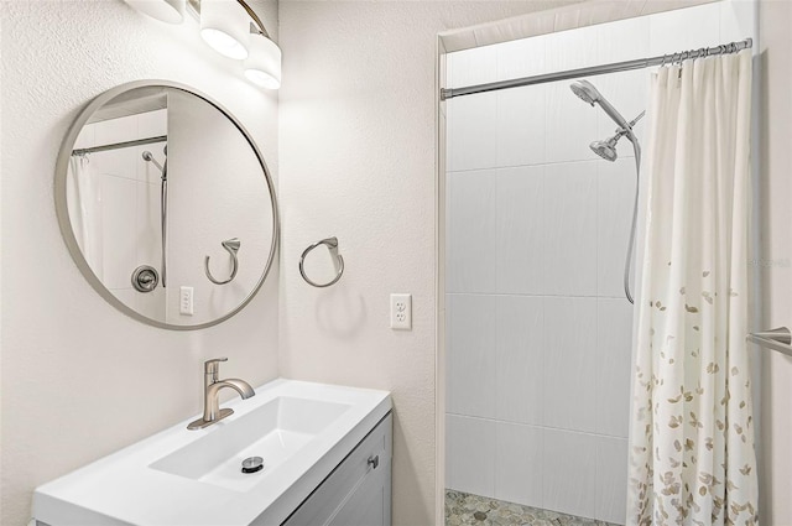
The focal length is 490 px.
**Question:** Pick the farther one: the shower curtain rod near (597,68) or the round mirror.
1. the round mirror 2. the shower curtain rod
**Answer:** 2

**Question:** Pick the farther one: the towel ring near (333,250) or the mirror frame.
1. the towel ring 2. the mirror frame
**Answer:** 1

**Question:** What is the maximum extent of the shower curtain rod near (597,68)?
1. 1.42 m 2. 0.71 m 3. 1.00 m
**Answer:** 3

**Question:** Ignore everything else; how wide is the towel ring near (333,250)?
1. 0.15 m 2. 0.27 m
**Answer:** 1

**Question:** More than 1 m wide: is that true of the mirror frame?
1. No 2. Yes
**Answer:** 1

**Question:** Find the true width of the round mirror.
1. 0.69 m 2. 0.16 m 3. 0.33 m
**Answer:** 1

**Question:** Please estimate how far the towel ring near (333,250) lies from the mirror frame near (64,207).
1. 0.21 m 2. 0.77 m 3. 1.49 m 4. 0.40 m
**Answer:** 2

